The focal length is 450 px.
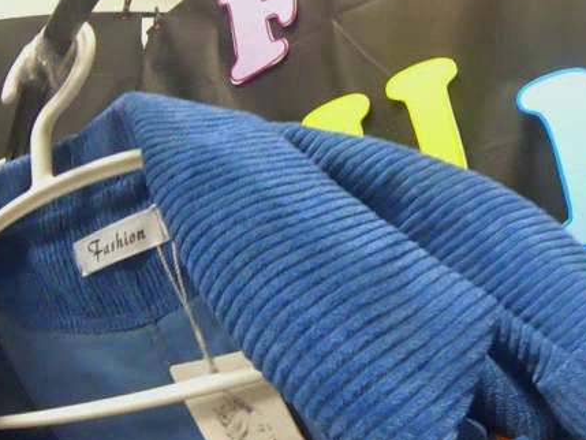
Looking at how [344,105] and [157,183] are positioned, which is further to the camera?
[344,105]

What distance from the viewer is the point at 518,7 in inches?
21.56

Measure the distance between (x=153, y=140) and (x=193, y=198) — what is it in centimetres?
3.1

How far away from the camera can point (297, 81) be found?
2.864ft

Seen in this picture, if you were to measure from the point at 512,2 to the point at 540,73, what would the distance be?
153mm

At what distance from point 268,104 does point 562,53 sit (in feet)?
1.989

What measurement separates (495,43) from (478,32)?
0.038 m

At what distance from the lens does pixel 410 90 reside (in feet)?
2.293

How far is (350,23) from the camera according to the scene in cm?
77.3

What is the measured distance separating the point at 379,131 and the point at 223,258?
692 mm

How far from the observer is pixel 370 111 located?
76.2cm

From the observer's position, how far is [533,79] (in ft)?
1.789

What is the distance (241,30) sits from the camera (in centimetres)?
97.6

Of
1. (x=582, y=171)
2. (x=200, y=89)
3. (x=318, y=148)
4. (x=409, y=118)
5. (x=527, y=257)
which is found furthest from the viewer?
(x=200, y=89)

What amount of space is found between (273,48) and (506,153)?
0.590 m

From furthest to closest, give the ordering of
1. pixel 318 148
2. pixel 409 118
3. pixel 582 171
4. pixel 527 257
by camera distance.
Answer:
pixel 409 118 > pixel 582 171 > pixel 318 148 > pixel 527 257

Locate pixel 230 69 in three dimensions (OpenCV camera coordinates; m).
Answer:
(-0.183, -0.405, 1.017)

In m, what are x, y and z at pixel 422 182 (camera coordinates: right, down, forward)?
(0.040, -0.013, 0.130)

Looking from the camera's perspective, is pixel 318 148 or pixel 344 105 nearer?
pixel 318 148

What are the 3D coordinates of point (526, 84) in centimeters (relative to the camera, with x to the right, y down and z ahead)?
(32.7, -23.9, 55.4)

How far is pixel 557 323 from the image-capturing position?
0.104m

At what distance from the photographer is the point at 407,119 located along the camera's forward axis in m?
0.712
